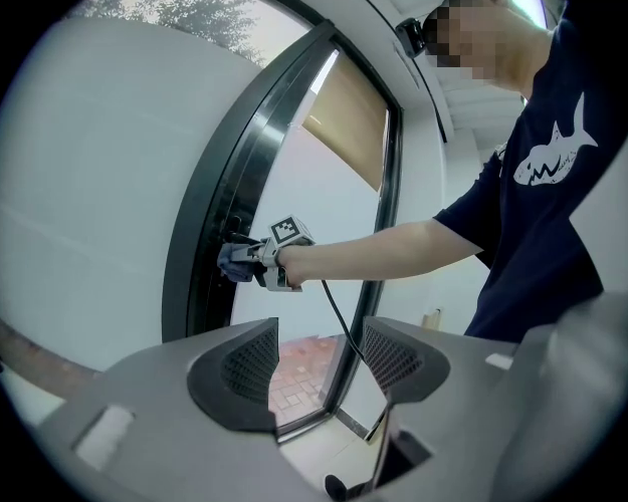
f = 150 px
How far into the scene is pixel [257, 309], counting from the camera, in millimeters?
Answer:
It's 473 mm away.
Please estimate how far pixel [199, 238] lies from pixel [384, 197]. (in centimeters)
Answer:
Just about 95.0 cm.
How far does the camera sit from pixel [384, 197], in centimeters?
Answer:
Somewhere near 86.4 cm.
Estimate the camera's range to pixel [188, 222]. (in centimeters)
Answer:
Approximately 28.1 cm.
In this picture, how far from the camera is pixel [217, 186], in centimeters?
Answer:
It's about 31.7 cm away.
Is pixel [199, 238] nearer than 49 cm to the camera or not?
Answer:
Yes
